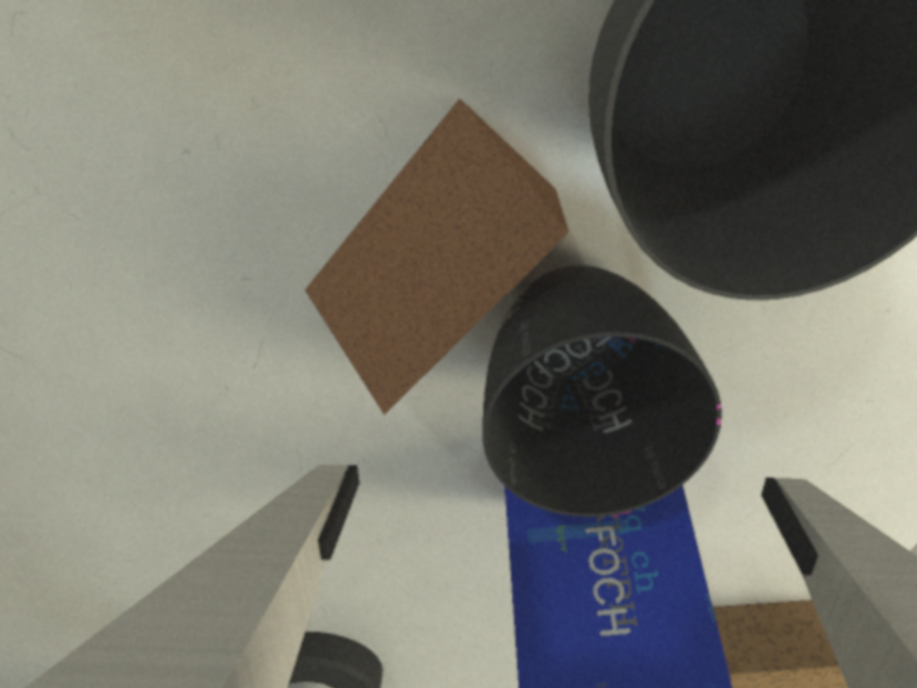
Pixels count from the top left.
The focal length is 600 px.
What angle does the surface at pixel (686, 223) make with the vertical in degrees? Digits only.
8
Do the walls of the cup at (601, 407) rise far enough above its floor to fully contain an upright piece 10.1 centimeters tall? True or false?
False.
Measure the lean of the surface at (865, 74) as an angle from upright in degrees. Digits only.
11
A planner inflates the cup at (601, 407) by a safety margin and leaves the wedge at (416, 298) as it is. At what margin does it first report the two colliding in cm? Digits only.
1.0
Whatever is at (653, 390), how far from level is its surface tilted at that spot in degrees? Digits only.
78
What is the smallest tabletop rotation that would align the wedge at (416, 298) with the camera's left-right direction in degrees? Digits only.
50
